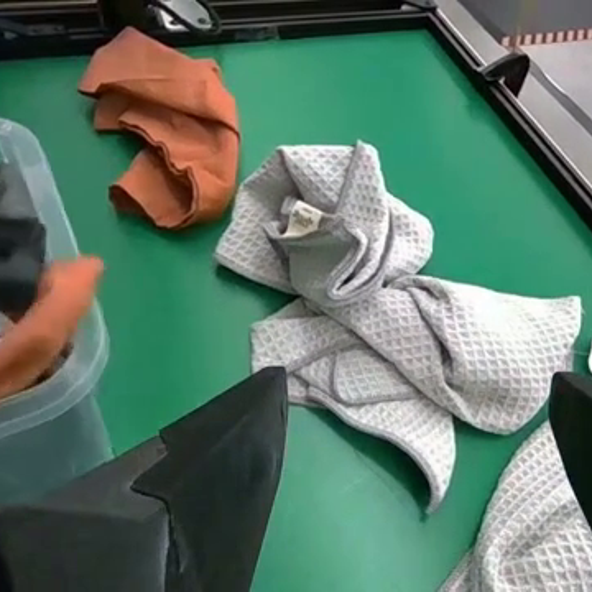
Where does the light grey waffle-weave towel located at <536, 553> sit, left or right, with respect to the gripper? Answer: right
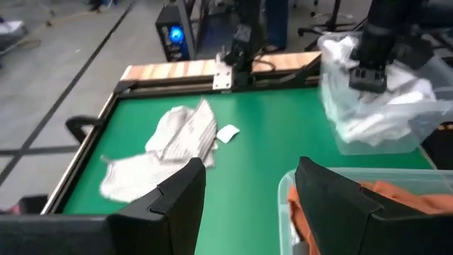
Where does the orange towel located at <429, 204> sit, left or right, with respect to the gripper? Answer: right
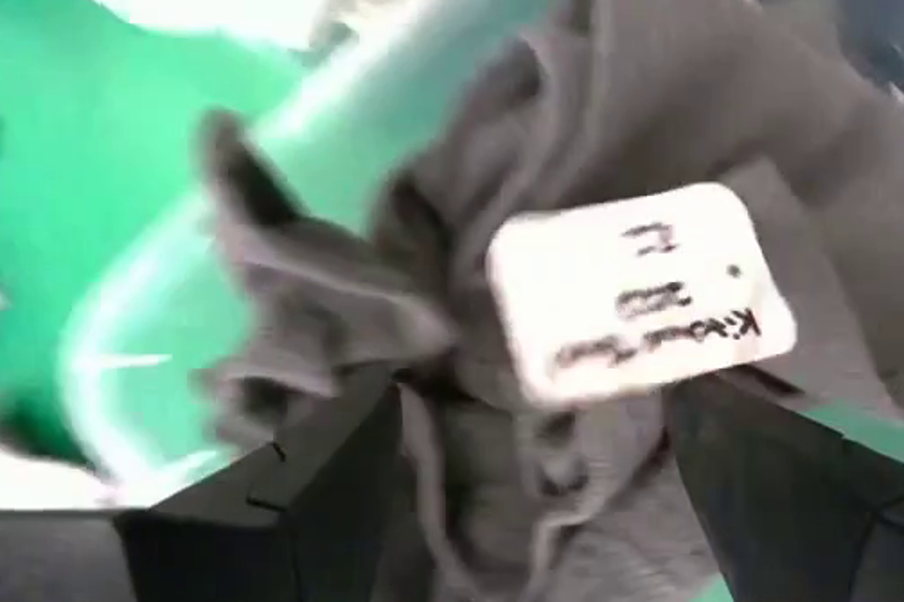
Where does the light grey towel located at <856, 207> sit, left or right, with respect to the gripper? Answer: right
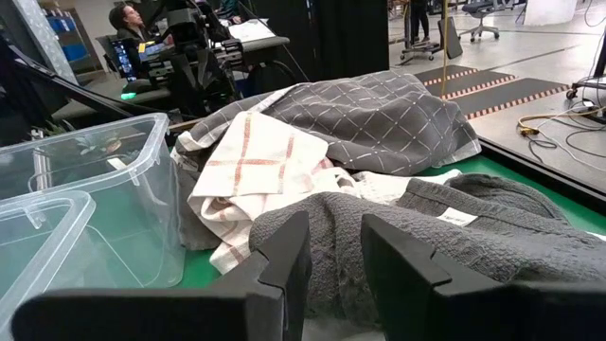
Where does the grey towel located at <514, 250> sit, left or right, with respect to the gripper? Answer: right
